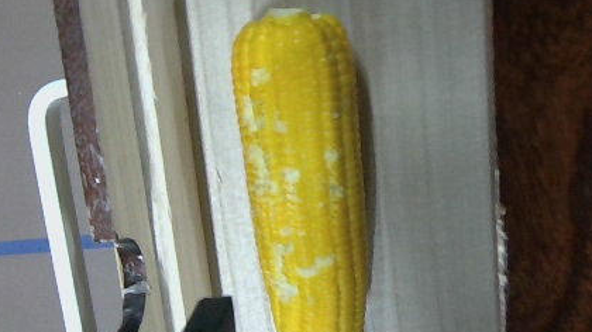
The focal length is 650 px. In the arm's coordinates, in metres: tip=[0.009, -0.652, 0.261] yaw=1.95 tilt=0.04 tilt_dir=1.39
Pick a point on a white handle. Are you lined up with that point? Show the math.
White handle: at (44, 120)
Where the gripper would land: (396, 155)
Error right in the image ≈ -0.144 m
Error up in the image ≈ 0.027 m
Image right, in the arm's axes = (cos(yaw), sin(yaw)) = (cos(1.95), sin(1.95)) = (-0.370, 0.929)
Image up, in the arm's axes = (-sin(yaw), cos(yaw)) = (-0.929, -0.370)
Move = error right × image right + error up × image up = -0.144 × (-0.370, 0.929) + 0.027 × (-0.929, -0.370) = (0.028, -0.144) m
Goal = tip + move = (0.009, -0.652) + (0.028, -0.144) = (0.037, -0.796) m
Distance to move = √(0.028² + (-0.144)²) = 0.147 m
Lined up (within 0.02 m)? 0.147 ≥ 0.02, so no
